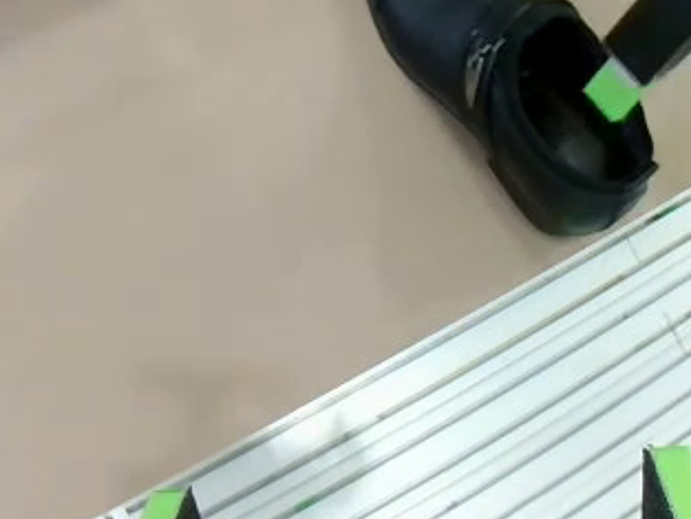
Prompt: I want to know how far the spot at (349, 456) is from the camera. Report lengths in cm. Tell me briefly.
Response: The camera is 61.3 centimeters from the spot at (349, 456).

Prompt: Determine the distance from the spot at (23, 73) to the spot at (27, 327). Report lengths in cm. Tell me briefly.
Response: ~15.9 centimeters

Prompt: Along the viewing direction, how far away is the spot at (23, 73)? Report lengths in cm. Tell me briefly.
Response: 47.4 centimeters or so.

